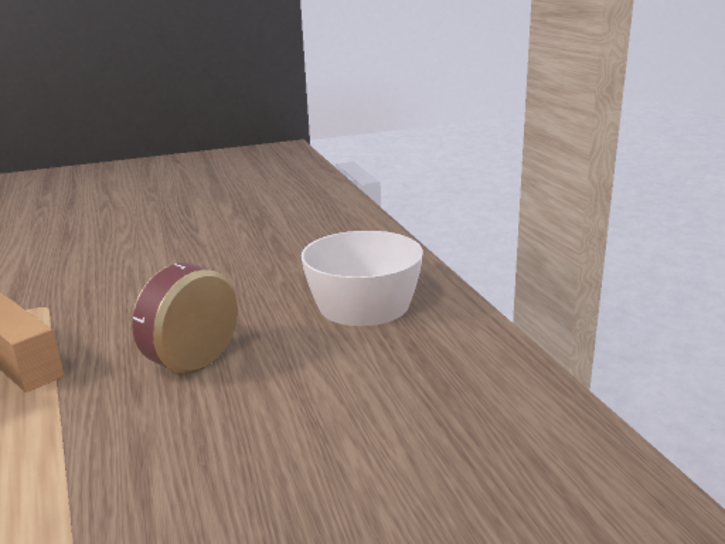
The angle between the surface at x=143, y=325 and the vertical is 16°.
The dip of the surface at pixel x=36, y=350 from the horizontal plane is 90°.
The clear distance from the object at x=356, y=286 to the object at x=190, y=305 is 71 millimeters.
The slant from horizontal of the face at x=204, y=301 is 90°.
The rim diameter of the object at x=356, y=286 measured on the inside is 108 millimeters.
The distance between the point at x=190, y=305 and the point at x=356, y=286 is 141 millimeters.
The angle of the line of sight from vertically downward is 66°.
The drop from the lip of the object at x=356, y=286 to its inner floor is 52 millimeters.
